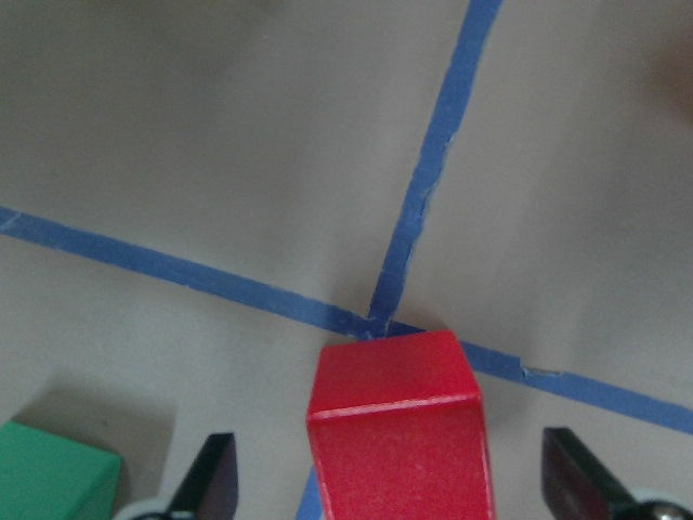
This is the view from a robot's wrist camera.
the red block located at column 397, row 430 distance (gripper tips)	2 centimetres
